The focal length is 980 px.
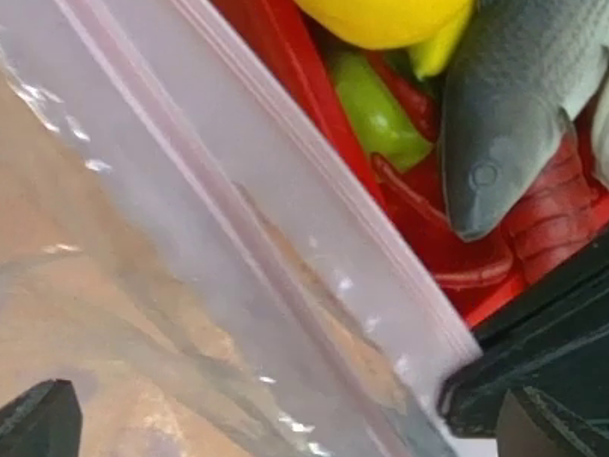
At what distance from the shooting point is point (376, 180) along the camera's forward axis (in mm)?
411

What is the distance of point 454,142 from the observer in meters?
0.388

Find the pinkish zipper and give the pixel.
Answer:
(153, 101)

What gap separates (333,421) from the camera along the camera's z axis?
0.563 ft

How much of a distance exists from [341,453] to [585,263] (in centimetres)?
5.5

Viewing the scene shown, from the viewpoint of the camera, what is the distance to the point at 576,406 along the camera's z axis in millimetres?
176

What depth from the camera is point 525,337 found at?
17.1cm

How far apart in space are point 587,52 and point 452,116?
6.0cm

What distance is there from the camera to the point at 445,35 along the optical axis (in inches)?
15.30

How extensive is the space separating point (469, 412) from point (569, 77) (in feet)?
0.807

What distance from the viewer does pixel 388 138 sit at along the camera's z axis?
0.425 meters

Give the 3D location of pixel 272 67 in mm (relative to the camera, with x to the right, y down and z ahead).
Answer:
(-13, -64, 397)

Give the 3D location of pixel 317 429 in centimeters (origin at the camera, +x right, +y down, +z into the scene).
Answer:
(0.2, 3.6, 17.2)

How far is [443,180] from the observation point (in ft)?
1.297
